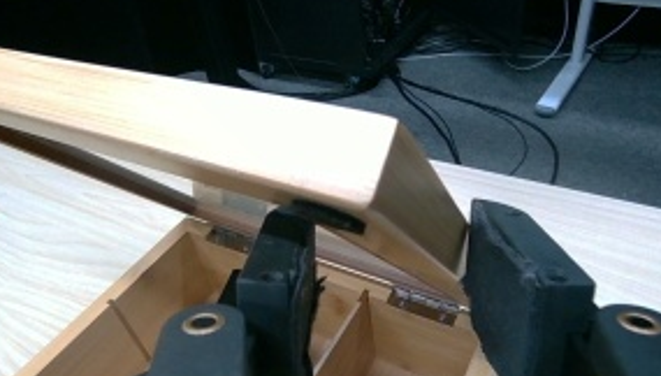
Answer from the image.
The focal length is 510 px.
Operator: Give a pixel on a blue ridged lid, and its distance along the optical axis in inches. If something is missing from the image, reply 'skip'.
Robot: skip
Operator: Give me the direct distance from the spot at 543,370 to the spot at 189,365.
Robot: approx 2.0 in
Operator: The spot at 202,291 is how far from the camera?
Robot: Looks like 14.7 in.
